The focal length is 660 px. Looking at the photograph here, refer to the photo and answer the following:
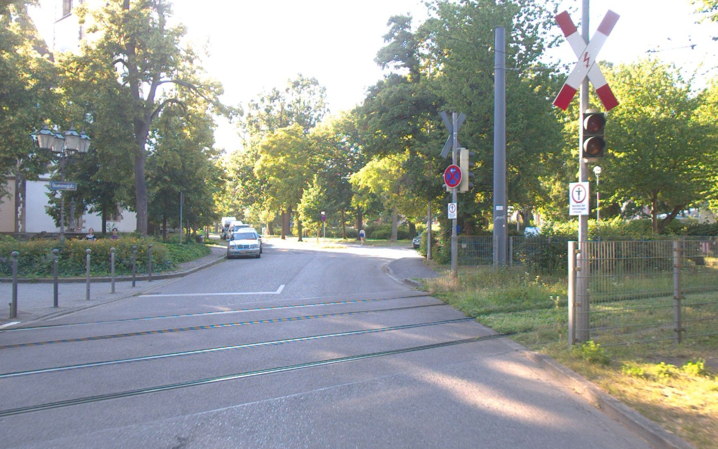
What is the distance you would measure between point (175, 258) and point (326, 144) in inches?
1960

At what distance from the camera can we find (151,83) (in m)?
29.9

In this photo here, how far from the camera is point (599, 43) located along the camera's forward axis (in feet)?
27.5

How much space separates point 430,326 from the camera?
10.1 m

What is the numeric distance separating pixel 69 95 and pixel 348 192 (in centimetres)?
4492

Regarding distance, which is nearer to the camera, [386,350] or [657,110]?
[386,350]

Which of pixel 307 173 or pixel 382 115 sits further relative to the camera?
pixel 307 173

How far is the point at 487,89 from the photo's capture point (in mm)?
22443

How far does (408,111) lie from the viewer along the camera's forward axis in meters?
24.0

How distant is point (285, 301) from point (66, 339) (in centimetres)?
535

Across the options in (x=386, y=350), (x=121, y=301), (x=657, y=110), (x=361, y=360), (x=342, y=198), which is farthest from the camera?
(x=342, y=198)

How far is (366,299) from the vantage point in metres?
14.1

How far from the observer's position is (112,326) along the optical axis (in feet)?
32.3

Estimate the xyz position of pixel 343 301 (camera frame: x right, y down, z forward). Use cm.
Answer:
(-31, 152, 1366)

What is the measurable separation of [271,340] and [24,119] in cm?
2033

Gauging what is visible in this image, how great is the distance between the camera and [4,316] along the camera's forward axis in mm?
11075

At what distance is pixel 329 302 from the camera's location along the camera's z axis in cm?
1332

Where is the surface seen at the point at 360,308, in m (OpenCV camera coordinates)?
(0.03, 1.51, 12.40)

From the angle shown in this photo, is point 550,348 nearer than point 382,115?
Yes

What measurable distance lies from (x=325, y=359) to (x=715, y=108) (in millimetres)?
29591

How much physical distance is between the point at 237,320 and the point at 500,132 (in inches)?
451

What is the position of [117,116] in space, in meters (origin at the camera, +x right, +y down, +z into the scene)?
(-11.87, -5.06, 32.22)

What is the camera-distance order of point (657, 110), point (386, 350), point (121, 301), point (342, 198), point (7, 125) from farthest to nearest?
1. point (342, 198)
2. point (657, 110)
3. point (7, 125)
4. point (121, 301)
5. point (386, 350)
